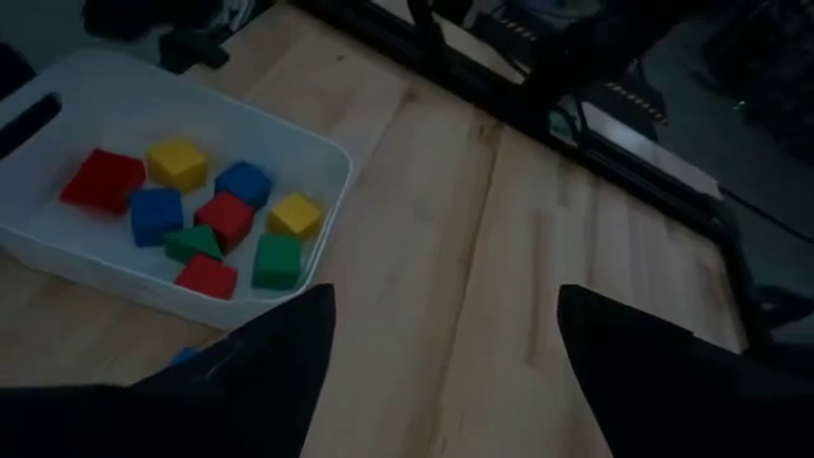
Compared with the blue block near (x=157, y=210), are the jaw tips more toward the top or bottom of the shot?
bottom
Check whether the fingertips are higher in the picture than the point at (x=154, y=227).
no
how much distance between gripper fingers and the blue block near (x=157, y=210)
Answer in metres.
0.263m
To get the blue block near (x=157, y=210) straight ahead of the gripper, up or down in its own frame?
down
